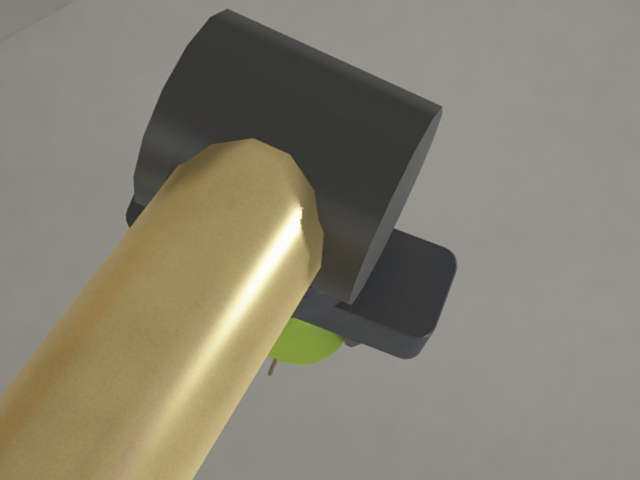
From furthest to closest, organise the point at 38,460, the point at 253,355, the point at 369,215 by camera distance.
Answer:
the point at 369,215 → the point at 253,355 → the point at 38,460

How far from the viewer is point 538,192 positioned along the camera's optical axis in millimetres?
2002

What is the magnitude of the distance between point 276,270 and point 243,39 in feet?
0.27

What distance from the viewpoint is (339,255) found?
38.6 cm

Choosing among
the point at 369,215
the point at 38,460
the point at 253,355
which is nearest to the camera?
the point at 38,460

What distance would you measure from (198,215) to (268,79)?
0.06 metres

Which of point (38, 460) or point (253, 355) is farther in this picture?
point (253, 355)

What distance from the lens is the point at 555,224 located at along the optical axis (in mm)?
1988

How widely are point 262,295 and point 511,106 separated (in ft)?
5.69

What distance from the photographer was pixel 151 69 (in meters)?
2.05

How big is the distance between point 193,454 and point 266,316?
48 millimetres

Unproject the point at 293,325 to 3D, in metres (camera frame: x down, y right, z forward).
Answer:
(0.047, -0.015, 0.680)

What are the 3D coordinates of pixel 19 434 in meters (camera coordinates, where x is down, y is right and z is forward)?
(0.049, -0.075, 0.308)

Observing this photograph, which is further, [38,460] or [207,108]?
[207,108]

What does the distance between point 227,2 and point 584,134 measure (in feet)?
2.09

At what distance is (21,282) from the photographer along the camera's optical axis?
6.405 ft

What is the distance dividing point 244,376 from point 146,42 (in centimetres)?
177.5

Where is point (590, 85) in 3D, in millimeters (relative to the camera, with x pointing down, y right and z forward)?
(-257, 451, 2054)

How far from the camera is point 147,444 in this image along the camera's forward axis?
316 mm

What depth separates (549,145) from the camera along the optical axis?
2025 mm

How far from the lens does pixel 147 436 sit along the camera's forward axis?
1.040ft

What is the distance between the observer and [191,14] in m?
2.08
